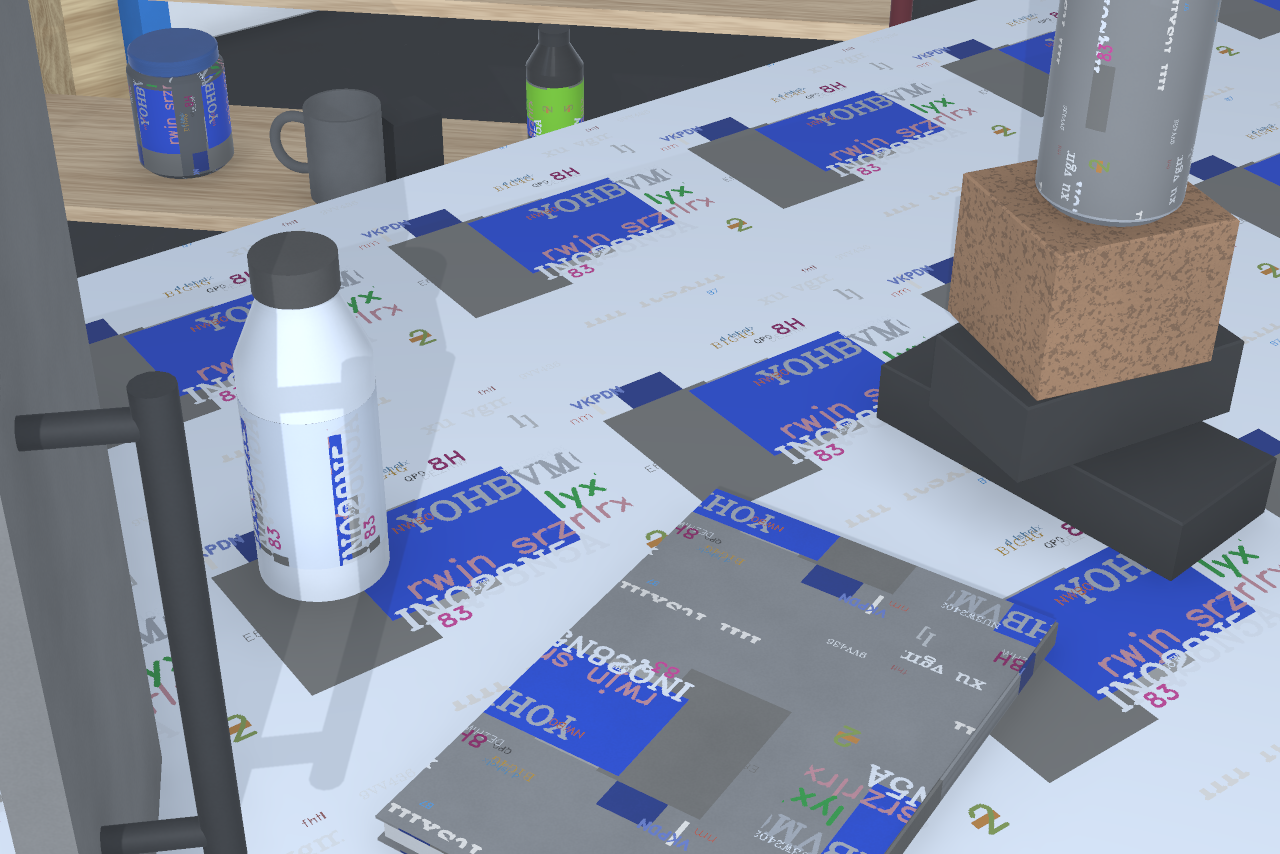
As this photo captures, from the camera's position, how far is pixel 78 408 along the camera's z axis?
52.7 centimetres

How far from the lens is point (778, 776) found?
63.2cm

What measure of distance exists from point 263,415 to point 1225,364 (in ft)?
1.184

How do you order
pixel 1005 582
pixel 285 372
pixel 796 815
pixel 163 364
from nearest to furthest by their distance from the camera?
pixel 796 815 → pixel 285 372 → pixel 1005 582 → pixel 163 364

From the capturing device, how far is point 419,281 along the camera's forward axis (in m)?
0.904

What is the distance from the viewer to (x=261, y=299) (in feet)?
2.163

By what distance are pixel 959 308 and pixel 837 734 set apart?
0.192 metres

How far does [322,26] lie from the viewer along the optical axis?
2734 mm

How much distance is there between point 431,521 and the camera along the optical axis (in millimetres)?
757

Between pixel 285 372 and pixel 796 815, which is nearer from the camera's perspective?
pixel 796 815

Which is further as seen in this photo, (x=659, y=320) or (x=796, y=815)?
(x=659, y=320)

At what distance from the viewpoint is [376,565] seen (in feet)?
2.374

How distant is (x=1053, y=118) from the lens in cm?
69.3

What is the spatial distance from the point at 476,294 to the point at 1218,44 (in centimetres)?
49.0

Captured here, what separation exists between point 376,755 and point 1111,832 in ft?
0.781

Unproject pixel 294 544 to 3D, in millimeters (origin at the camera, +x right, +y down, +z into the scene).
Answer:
(-122, 42, 703)

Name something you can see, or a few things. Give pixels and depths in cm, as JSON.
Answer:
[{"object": "box", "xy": [1085, 285], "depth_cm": 69.6}]

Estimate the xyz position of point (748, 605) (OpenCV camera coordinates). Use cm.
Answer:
(3.8, 6.3, 70.1)
